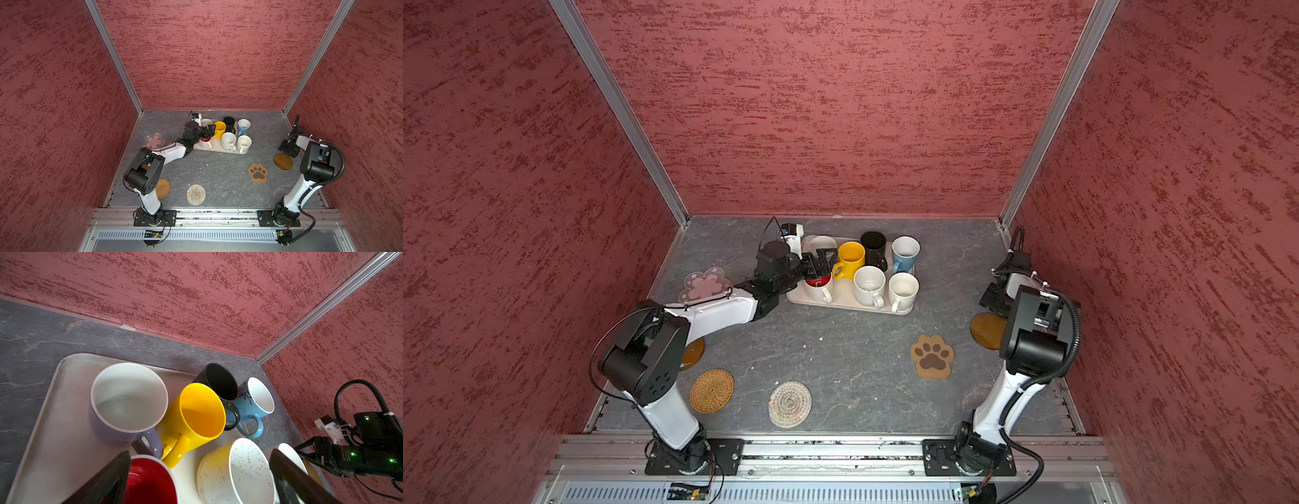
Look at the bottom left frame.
Q1. Compute the distance from the fingertips to the speckled cream mug at pixel <237, 472>. I need it in m. Reply in plain English.
A1. The speckled cream mug at pixel <237, 472> is located 0.213 metres from the end effector's fingertips.

Q2. Robot self-check: advance 0.2 metres in gripper direction; still short of the yellow mug at pixel <200, 413>?
A2. no

Q3. What's the horizontal offset of the yellow mug at pixel <200, 413> from the tool tip in this view? I need it in m. Reply in plain English.
A3. Centering the tool tip on the yellow mug at pixel <200, 413> calls for a sideways translation of 0.004 metres to the right.

